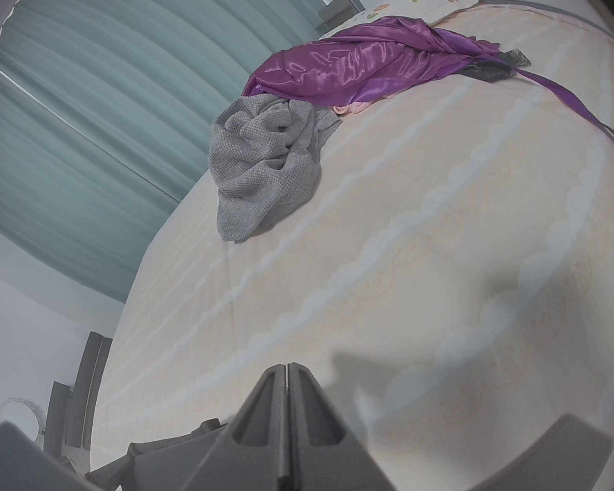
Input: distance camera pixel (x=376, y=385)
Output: 8.8 centimetres.
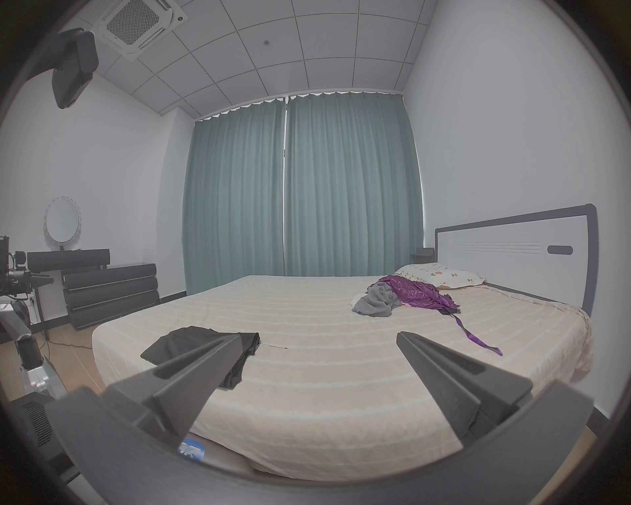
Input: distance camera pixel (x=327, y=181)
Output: 192.1 centimetres.
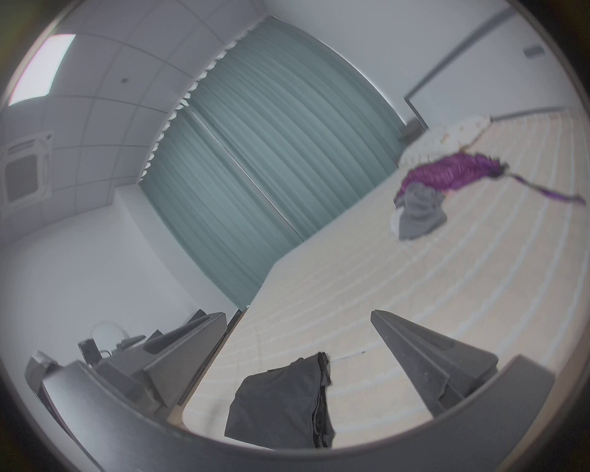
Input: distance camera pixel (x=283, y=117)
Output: 143.7 centimetres.
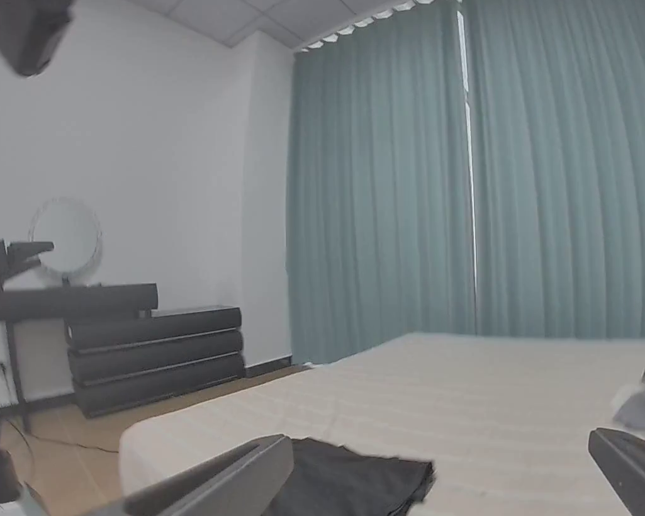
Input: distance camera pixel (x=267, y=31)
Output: 273.5 centimetres.
